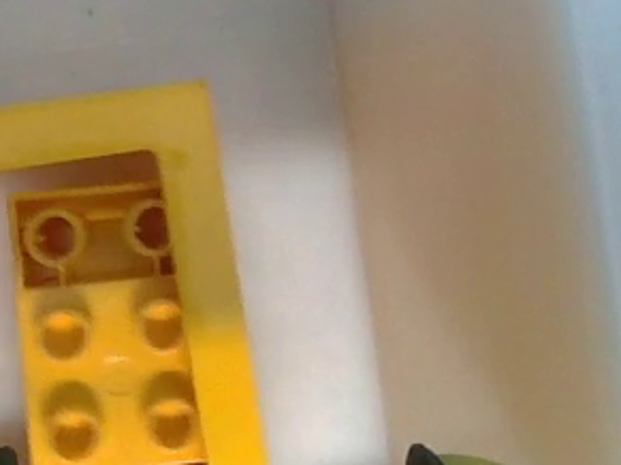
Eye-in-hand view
Q1. Quick check: how far is the yellow brick near column 107, row 385 from the spot at pixel column 203, row 146?
A1. 41 millimeters

Q2. For the log: distance between the white bin near column 459, row 109 and the spot at pixel column 385, row 152?
A2. 31 millimeters

Q3. If you measured straight from the spot at pixel column 186, row 365 to the spot at pixel column 197, row 178 with a ruler, what would you get?
A3. 30 millimeters

Q4. Along the viewing direction, how far away is the white bin near column 459, row 109?
A4. 123 millimeters

Q5. The yellow brick near column 107, row 385 is less than 80 millimeters from camera, true? True or false?
A5. false

Q6. Along the viewing direction, how far away is the spot at pixel column 193, row 67?
A6. 160 millimeters

